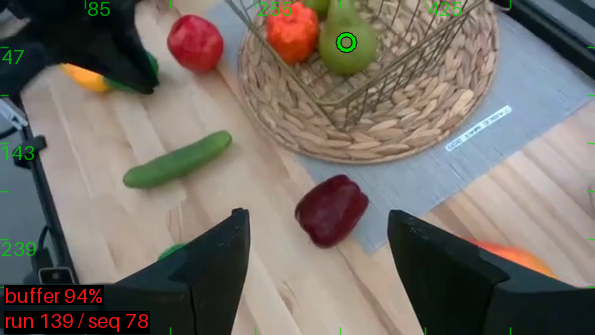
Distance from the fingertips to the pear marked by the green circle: 12.8 inches.
